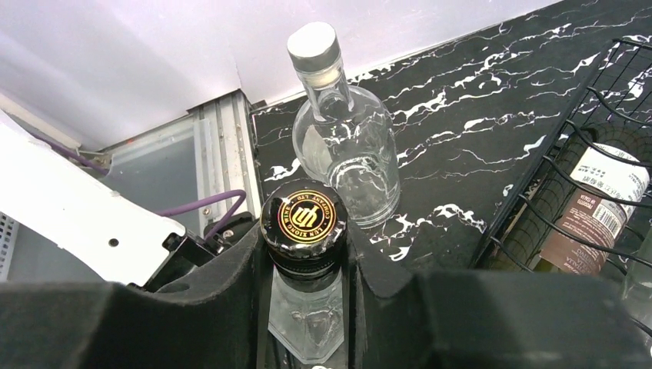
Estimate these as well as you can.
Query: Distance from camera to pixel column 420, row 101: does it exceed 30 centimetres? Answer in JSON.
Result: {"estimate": true}
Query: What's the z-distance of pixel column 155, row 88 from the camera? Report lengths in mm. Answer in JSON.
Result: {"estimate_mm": 496}
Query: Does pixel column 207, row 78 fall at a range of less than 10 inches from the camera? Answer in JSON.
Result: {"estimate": false}
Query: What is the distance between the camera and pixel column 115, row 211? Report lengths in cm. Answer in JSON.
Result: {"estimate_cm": 24.6}
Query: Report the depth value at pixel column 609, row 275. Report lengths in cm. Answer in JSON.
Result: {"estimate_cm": 31.3}
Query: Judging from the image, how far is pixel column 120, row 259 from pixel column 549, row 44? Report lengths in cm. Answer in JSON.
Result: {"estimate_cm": 56.0}
